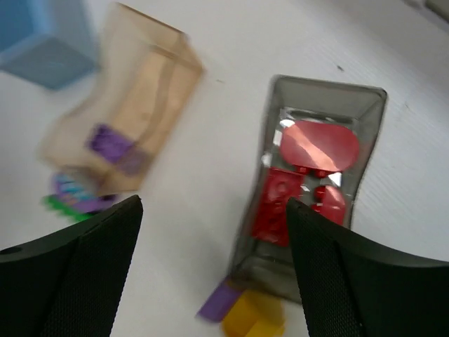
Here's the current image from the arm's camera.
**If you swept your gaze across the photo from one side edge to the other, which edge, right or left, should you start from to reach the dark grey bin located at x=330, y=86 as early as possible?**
right

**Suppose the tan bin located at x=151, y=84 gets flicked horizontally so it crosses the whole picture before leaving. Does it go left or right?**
right

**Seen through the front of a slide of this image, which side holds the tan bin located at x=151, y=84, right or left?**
left

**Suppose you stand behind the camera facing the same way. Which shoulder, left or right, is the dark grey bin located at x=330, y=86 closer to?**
right

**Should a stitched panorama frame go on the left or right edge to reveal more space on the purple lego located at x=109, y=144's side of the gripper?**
left

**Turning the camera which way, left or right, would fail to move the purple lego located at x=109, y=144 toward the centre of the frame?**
right

